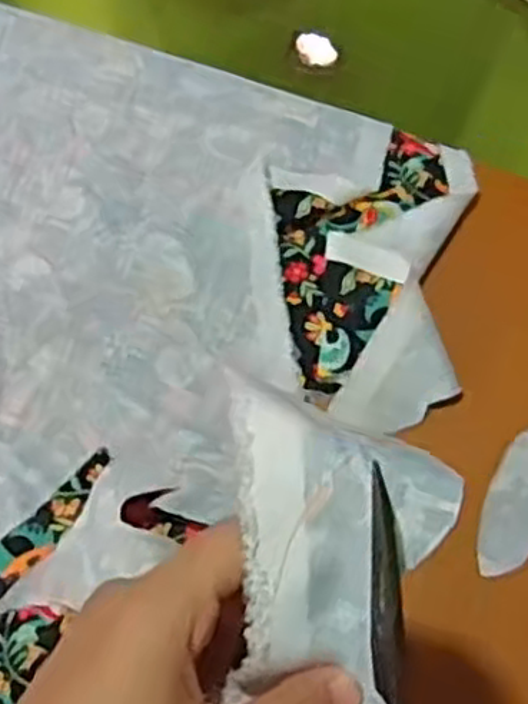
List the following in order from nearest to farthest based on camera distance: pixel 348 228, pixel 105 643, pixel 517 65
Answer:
pixel 105 643, pixel 348 228, pixel 517 65

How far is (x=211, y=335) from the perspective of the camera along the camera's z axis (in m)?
0.60

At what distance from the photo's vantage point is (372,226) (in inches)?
24.66

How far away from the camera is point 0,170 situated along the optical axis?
64.0 centimetres

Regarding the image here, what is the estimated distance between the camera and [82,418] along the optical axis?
0.58 meters

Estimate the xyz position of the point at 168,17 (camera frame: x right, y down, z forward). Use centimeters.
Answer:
(-11.1, -38.7, 102.9)

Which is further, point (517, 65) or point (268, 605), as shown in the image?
point (517, 65)

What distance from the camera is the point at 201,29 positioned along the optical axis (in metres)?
1.01

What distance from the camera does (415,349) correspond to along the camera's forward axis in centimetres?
58.3

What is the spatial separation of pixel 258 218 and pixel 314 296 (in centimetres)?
6.5

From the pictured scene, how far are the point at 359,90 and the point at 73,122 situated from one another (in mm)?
459

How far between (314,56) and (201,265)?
1.618 feet

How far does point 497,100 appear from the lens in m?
0.96

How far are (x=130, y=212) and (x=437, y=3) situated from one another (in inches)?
18.39

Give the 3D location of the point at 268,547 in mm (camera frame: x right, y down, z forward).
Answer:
(1, 56, 276)

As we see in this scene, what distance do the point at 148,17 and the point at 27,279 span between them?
22.01 inches

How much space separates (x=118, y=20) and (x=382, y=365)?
0.69 meters

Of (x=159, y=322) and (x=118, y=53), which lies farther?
(x=118, y=53)

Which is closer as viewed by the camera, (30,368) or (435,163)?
(30,368)

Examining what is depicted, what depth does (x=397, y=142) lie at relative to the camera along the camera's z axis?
65.4cm

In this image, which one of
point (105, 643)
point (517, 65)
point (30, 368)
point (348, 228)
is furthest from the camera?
point (517, 65)

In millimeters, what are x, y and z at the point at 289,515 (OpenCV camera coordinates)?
(8, 48, 279)

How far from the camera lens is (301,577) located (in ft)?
0.92
